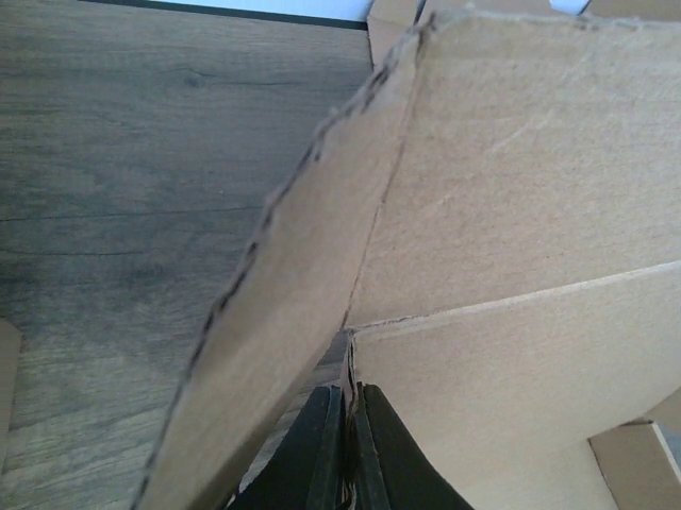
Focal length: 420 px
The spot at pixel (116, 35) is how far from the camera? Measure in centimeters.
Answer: It's roughly 38.1 cm from the lens.
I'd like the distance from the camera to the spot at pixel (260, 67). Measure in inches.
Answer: Around 16.2 in.
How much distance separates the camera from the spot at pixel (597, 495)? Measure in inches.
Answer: About 12.3 in from the camera.
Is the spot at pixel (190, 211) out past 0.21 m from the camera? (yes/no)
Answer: Yes.
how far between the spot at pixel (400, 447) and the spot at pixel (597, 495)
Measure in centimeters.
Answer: I get 34.3 cm.
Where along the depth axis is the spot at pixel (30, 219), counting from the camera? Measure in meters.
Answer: The camera is 0.295 m from the spot at pixel (30, 219).
